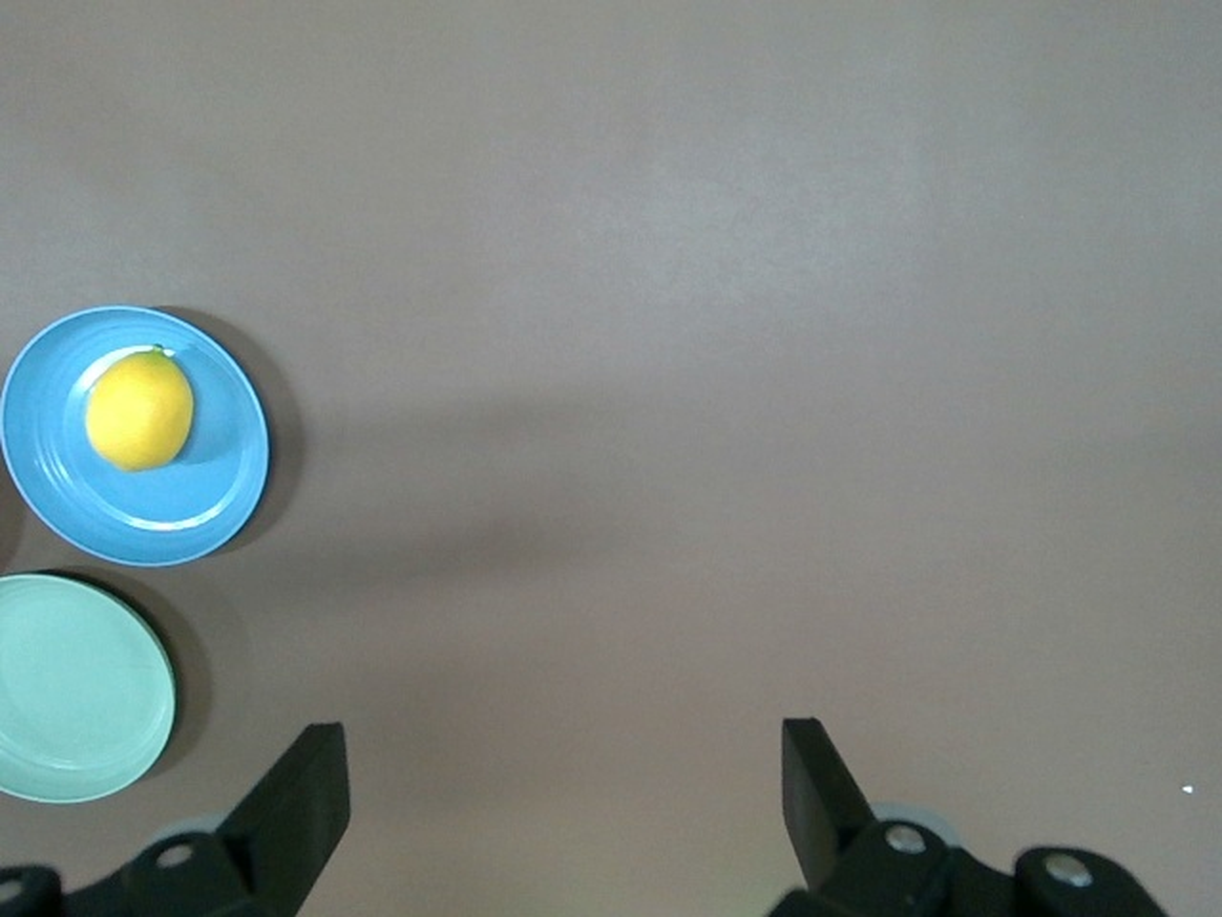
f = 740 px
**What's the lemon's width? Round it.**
0.08m

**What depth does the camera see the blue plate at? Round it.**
0.57m

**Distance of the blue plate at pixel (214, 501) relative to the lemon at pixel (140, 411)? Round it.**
0.10m

